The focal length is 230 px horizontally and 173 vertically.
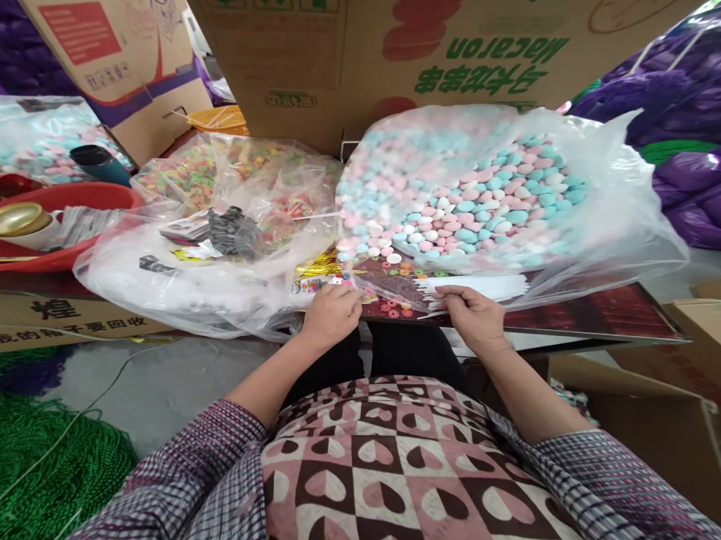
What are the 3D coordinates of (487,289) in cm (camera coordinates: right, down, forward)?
(21.0, 4.4, 43.9)

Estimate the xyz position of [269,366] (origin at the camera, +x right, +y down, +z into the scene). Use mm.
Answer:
(-115, 160, 280)

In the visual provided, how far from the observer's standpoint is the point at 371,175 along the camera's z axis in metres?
0.45

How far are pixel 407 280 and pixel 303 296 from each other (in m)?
0.19

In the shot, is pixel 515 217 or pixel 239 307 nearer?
pixel 239 307

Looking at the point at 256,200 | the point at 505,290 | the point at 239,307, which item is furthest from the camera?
the point at 505,290

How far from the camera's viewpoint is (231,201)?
475mm

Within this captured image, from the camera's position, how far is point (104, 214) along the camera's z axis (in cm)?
40.9

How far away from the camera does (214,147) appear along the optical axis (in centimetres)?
46.8

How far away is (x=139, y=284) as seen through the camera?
28.4 centimetres

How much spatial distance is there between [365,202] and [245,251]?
0.822 feet

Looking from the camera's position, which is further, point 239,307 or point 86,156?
point 86,156

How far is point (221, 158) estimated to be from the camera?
47.3 cm

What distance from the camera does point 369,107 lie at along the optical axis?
512 millimetres

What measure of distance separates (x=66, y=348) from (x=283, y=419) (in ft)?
4.08

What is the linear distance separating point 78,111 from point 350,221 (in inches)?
29.95

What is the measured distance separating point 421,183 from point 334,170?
249 millimetres

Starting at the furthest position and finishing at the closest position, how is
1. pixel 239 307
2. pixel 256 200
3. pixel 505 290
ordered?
pixel 505 290
pixel 256 200
pixel 239 307

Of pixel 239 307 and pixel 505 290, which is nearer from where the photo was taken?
pixel 239 307

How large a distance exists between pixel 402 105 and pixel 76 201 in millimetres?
759

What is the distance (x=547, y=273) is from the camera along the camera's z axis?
42.7 cm

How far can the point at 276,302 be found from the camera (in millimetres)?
344

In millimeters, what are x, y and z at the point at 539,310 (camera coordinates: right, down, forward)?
(285, 89, 433)
